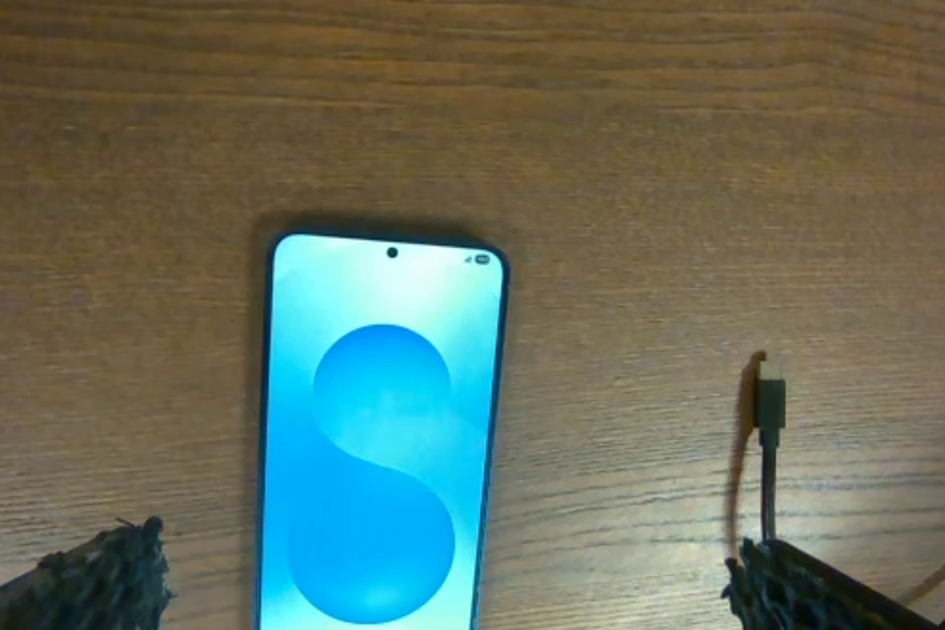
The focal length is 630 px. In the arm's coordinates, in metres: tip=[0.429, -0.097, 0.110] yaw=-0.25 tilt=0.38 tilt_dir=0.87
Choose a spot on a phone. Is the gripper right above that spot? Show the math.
Phone: at (385, 461)
Spot straight below the gripper: (402, 409)
Error right in the picture ≈ -0.006 m
Error up in the picture ≈ -0.018 m
Picture right, in the arm's axes = (cos(yaw), sin(yaw)) = (cos(-0.25), sin(-0.25)) = (0.969, -0.247)
Picture up, in the arm's axes = (-sin(yaw), cos(yaw)) = (0.247, 0.969)
Move = error right × picture right + error up × picture up = -0.006 × (0.969, -0.247) + (-0.018) × (0.247, 0.969) = (-0.010, -0.016) m
New position = tip + move = (0.429, -0.097) + (-0.010, -0.016) = (0.419, -0.113) m
Distance to move = √((-0.010)² + (-0.016)²) = 0.019 m
Lined up (within 0.02 m)? 0.019 < 0.02, so yes
